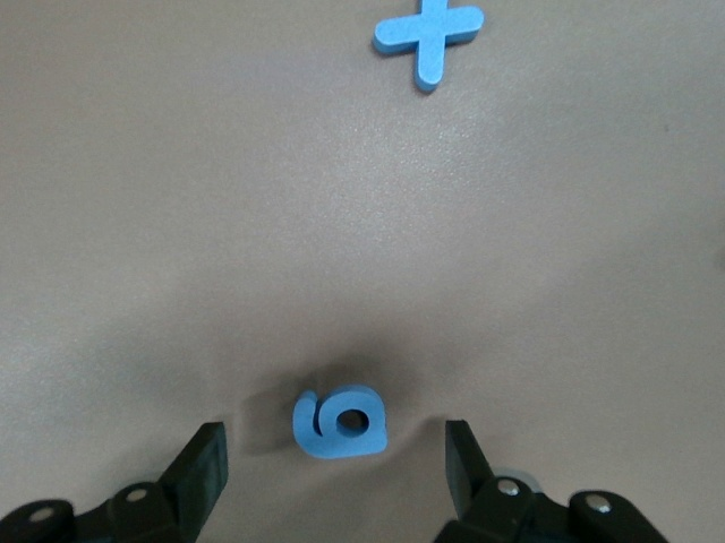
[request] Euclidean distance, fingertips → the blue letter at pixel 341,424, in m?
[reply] 0.007 m
